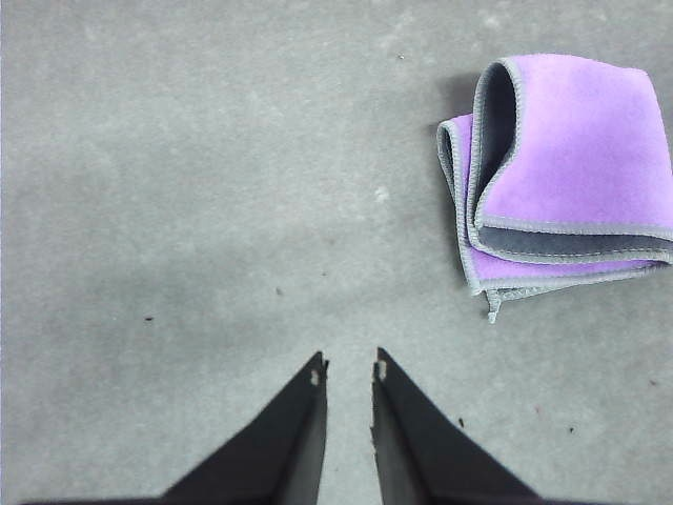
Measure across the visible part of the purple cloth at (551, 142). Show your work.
Physical size ≈ 13.1 cm
Endpoints: (532, 55), (582, 283)
Size in the image = √((582 - 532)² + (283 - 55)²) = 233 px
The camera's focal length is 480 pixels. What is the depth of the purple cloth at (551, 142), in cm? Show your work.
Depth = focal length · physical size / size in the image = 480 · 13.1 / 233 = 27.0 cm
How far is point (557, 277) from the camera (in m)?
0.272
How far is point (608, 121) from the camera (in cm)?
29.4
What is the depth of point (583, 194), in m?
0.288
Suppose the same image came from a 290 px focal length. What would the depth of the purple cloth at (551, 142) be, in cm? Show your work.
Depth = focal length · physical size / size in the image = 290 · 13.1 / 233 = 16.3 cm
